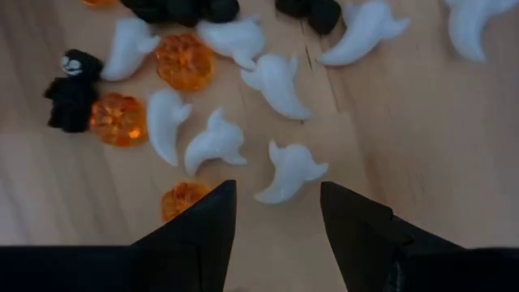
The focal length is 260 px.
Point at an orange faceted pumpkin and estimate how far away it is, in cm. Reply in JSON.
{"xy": [184, 57], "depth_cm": 11.0}
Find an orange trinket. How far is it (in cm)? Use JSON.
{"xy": [181, 198], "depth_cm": 11.7}
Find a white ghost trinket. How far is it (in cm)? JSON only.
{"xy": [298, 170], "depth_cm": 11.6}
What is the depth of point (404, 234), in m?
0.063
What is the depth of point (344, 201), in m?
0.086
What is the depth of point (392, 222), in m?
0.070
